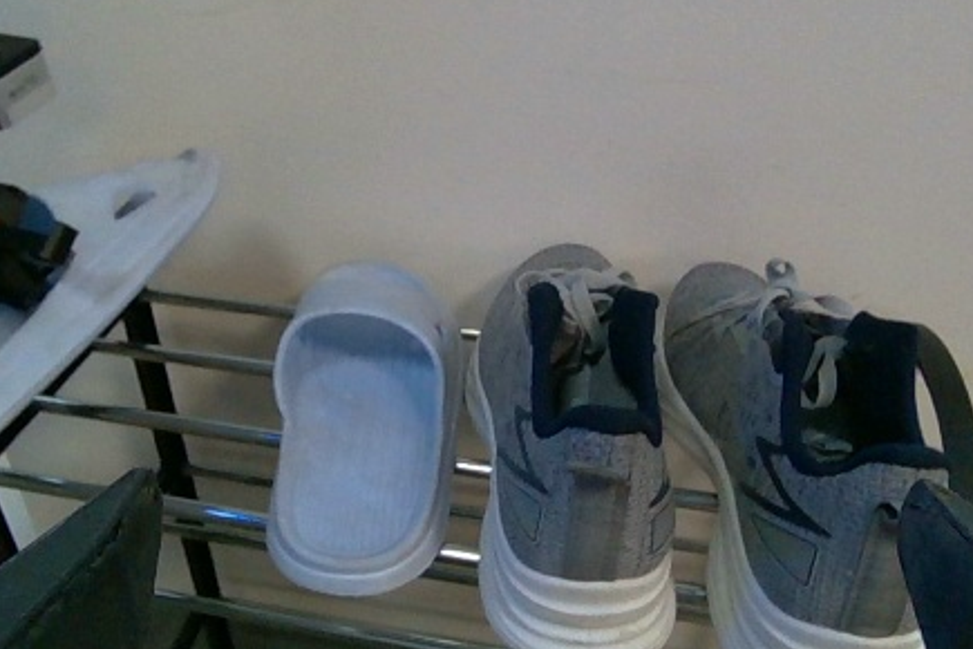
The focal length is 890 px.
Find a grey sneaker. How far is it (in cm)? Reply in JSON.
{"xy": [575, 569], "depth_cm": 33.8}
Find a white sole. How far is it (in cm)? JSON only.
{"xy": [560, 621], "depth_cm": 33.9}
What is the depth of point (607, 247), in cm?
52.8
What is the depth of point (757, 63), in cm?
45.8
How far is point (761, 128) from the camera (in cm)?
47.5
